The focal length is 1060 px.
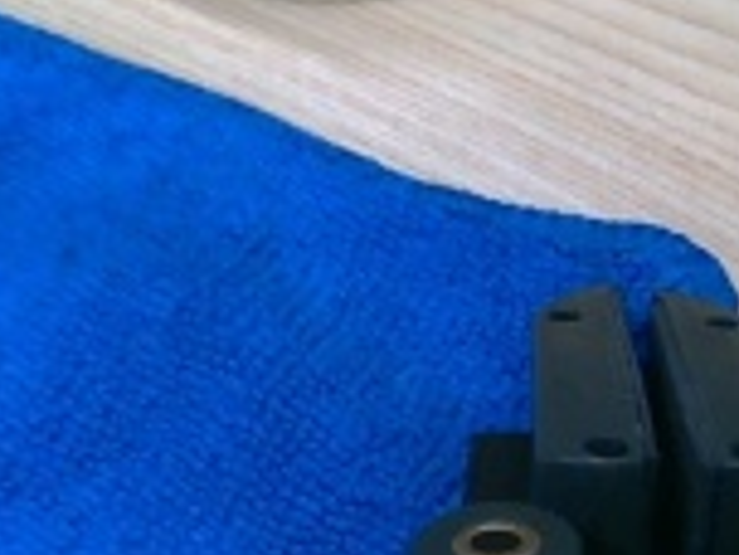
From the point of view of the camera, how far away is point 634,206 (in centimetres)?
13.0

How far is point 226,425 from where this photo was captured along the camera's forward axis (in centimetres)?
10.0

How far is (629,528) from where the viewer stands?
0.243ft

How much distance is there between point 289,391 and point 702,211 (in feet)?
0.193

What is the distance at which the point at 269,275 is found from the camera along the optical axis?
0.111 meters

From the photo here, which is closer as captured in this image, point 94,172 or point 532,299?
point 532,299

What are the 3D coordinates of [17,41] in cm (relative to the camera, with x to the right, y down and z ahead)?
(-4.7, -3.2, 15.7)

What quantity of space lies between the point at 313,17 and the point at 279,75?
0.012 m

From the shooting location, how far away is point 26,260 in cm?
11.8

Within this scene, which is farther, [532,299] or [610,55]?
[610,55]

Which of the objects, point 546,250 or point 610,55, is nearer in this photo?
point 546,250

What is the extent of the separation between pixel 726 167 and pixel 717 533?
0.071 meters

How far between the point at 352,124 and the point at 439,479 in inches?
2.47

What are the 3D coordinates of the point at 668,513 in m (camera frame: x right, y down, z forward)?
(0.024, 0.019, 0.080)

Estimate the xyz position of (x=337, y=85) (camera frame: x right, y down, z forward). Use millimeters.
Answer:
(-4, -26, 148)

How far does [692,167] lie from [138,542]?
8.0 centimetres

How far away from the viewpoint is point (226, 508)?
0.314 feet

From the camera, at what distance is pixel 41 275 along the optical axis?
116 millimetres

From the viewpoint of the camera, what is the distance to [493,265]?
11.0cm

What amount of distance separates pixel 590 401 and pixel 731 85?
2.92 inches

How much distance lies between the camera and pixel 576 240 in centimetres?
11.1
